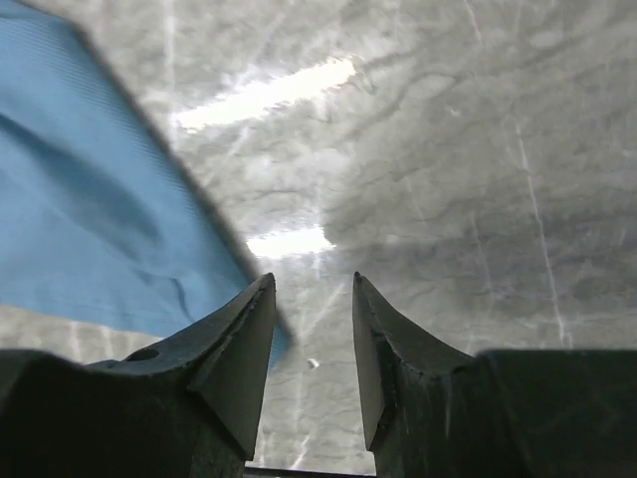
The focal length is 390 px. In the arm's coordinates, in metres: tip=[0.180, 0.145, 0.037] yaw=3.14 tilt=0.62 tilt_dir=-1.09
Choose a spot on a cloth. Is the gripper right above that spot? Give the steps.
Cloth: pixel (109, 243)
Going straight down, the gripper lands at: (337, 255)
Error right in the image: about -0.124 m
Error up in the image: about -0.004 m
Image right, in the arm's axes = (cos(yaw), sin(yaw)) = (cos(3.14), sin(3.14)) = (-1.000, 0.002)
Image up, in the arm's axes = (-sin(yaw), cos(yaw)) = (-0.002, -1.000)
Move = error right * image right + error up * image up = -0.124 * (-1.000, 0.002) + (-0.004) * (-0.002, -1.000) = (0.124, 0.004) m
Goal = tip + move = (0.180, 0.145) + (0.124, 0.004) = (0.304, 0.149) m
Length of the move = sqrt(0.124^2 + 0.004^2) = 0.124 m
Lined up (within 0.02 m)? 0.124 >= 0.02, so no
